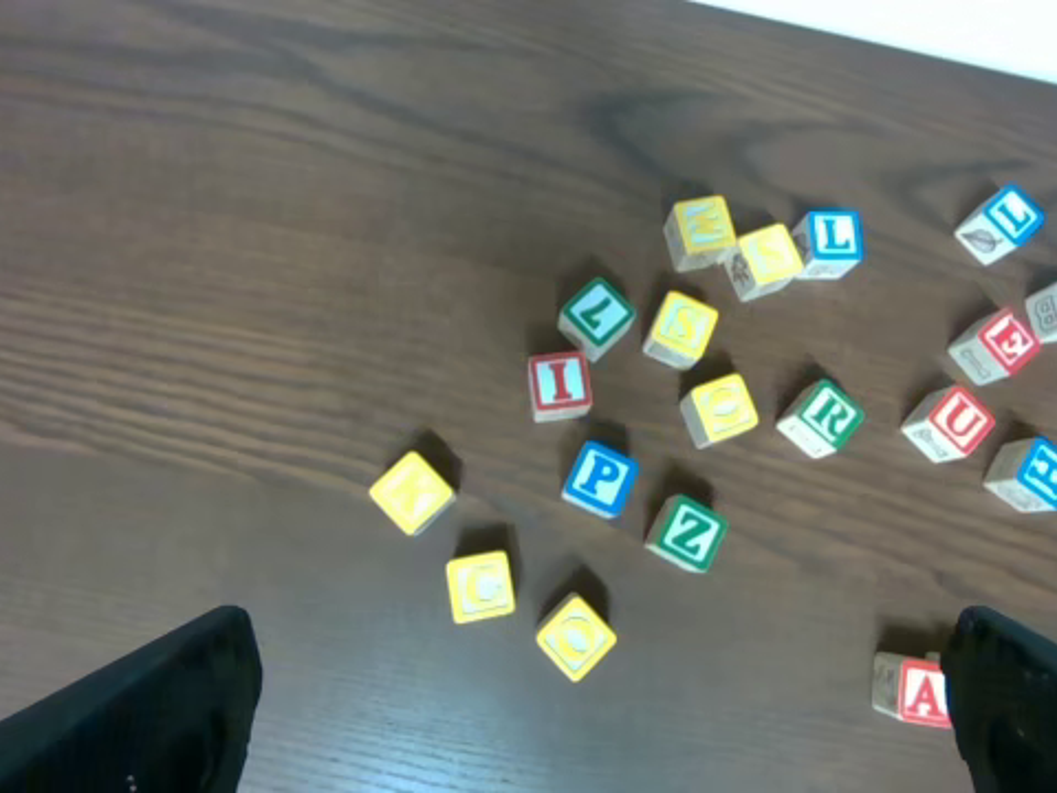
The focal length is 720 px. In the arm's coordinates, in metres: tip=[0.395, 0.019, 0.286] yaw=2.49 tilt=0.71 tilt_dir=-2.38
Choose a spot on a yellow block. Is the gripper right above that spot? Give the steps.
Yellow block: pixel (410, 492)
Going straight down, the gripper lands at: (521, 591)
Error right in the picture: about -0.057 m
Error up in the picture: about 0.048 m
Picture right, in the arm's axes = (cos(yaw), sin(yaw)) = (cos(2.49), sin(2.49)) = (-0.795, 0.606)
Picture up, in the arm's axes = (-sin(yaw), cos(yaw)) = (-0.606, -0.795)
Move = error right * picture right + error up * picture up = -0.057 * (-0.795, 0.606) + 0.048 * (-0.606, -0.795) = (0.016, -0.073) m
Target = tip + move = (0.395, 0.019) + (0.016, -0.073) = (0.411, -0.054) m
Distance to move = sqrt(0.016^2 + (-0.073)^2) = 0.075 m
Lined up (within 0.02 m)? 0.075 >= 0.02, so no
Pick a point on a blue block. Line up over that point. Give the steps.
Blue block: pixel (597, 487)
Going straight down, the gripper lands at: (521, 591)
Error right in the picture: about 0.036 m
Error up in the picture: about 0.053 m
Picture right, in the arm's axes = (cos(yaw), sin(yaw)) = (cos(2.49), sin(2.49)) = (-0.795, 0.606)
Picture up, in the arm's axes = (-sin(yaw), cos(yaw)) = (-0.606, -0.795)
Move = error right * picture right + error up * picture up = 0.036 * (-0.795, 0.606) + 0.053 * (-0.606, -0.795) = (-0.061, -0.020) m
Target = tip + move = (0.395, 0.019) + (-0.061, -0.020) = (0.334, -0.001) m
Distance to move = sqrt((-0.061)^2 + (-0.020)^2) = 0.064 m
Already lined up (within 0.02 m)? 0.064 >= 0.02, so no
